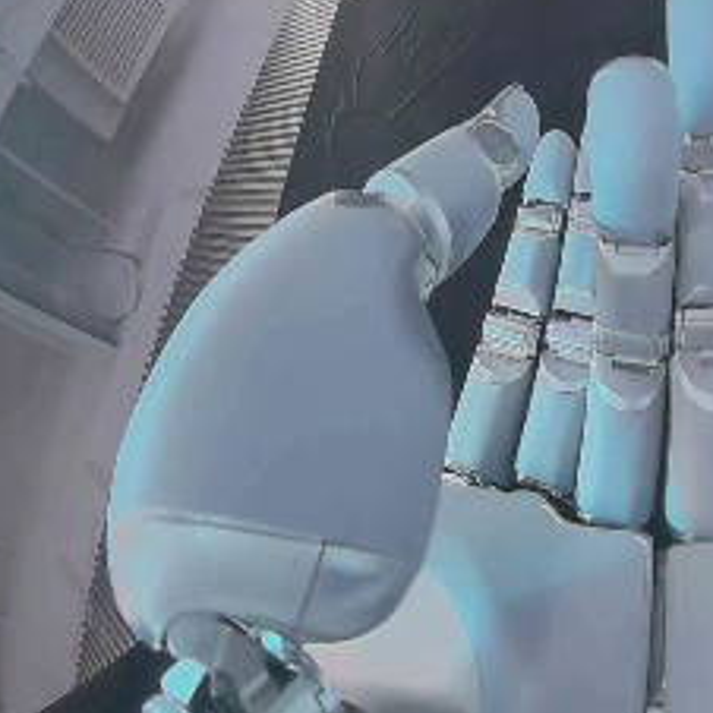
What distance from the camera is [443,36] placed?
35.30 inches

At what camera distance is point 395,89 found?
3.087 feet

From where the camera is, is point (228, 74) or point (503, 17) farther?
point (228, 74)

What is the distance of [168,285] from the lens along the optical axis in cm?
129.5

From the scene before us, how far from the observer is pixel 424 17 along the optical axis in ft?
3.120

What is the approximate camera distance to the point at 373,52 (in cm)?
103.0

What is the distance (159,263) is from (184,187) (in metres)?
0.245

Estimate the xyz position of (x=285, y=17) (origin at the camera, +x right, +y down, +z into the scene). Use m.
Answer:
(-0.301, -0.994, 1.390)

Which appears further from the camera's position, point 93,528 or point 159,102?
point 159,102

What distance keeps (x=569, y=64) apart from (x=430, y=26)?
40.2 cm

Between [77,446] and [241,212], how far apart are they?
35.83 inches

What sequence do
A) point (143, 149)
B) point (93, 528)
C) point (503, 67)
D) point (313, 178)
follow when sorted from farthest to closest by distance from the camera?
point (143, 149), point (93, 528), point (313, 178), point (503, 67)

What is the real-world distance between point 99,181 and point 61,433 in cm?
74.8

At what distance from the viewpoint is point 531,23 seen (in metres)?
0.759

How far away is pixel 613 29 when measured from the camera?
0.641m

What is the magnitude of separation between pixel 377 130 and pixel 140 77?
3.861 feet

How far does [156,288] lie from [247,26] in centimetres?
101.9

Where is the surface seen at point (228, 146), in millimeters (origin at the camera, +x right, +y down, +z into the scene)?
(-436, -533, 1321)

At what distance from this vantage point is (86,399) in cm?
139.0

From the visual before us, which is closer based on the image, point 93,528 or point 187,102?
point 93,528

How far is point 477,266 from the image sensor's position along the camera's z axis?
726 millimetres

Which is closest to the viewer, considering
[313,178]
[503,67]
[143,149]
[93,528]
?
[503,67]

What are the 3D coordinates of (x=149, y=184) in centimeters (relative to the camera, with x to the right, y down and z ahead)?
(-79.6, -48.0, 148.7)
